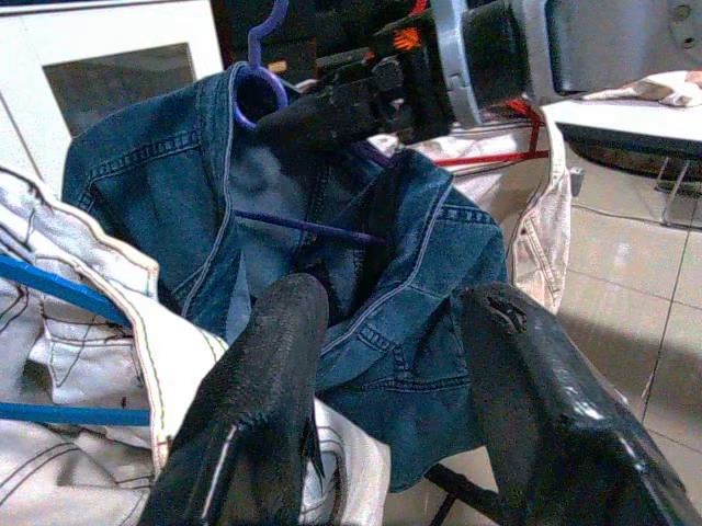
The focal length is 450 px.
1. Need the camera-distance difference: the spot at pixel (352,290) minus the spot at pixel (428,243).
5.5 cm
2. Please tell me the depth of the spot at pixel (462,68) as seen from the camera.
19.9 cm
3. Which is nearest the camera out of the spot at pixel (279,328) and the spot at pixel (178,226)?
the spot at pixel (279,328)
